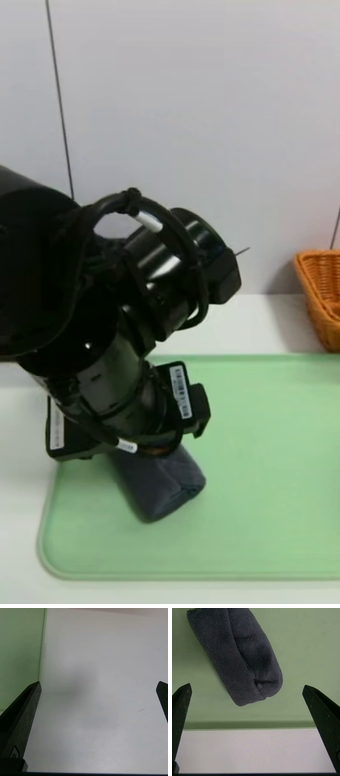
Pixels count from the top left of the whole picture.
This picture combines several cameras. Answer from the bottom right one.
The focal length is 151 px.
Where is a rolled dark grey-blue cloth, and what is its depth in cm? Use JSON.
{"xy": [237, 654], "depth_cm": 13.7}
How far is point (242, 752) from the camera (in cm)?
25.1
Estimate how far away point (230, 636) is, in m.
0.131
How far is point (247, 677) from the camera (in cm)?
14.8
